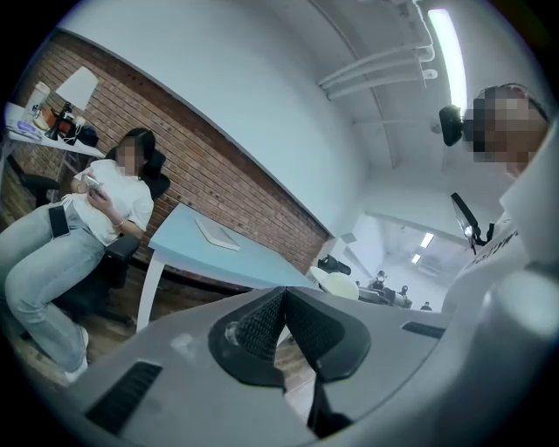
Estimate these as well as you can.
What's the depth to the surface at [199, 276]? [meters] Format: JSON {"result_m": 1.20}
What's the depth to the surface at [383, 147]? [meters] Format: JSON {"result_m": 1.76}
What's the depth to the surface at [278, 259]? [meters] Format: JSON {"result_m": 1.29}
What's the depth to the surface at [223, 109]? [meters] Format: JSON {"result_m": 0.80}
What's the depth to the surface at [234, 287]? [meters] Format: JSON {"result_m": 1.49}
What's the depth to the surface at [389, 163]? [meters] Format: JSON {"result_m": 1.97}
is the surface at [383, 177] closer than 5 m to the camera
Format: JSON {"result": true}
